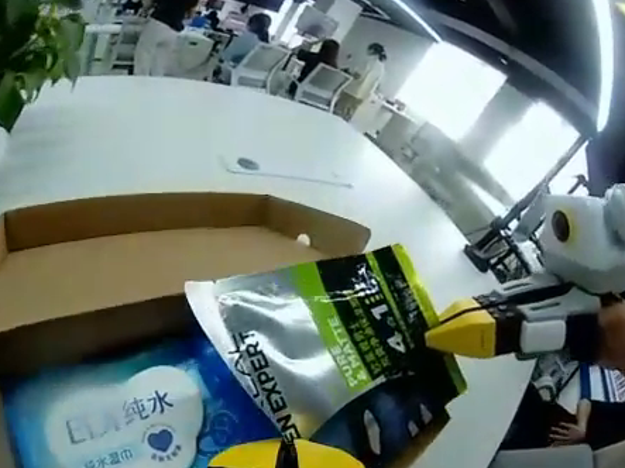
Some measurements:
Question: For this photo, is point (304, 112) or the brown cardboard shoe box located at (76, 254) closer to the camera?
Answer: brown cardboard shoe box located at (76, 254)

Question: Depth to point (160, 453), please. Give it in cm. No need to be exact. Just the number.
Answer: 12

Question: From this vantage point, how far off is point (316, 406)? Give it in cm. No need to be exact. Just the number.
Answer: 12

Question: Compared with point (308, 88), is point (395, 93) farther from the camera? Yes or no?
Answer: yes

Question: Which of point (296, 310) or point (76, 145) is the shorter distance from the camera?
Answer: point (296, 310)

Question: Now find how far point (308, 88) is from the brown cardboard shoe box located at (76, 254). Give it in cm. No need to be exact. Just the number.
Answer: 306

